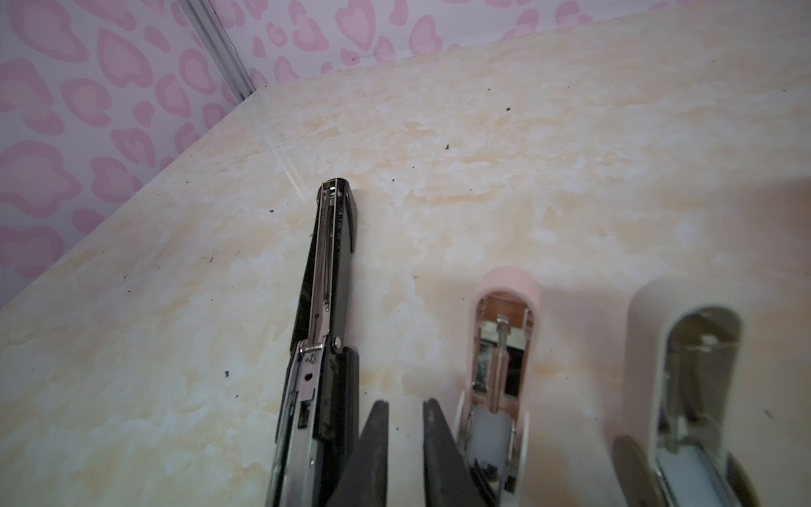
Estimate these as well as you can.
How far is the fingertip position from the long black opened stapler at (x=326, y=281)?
The long black opened stapler at (x=326, y=281) is located 98 millimeters from the end effector's fingertips.
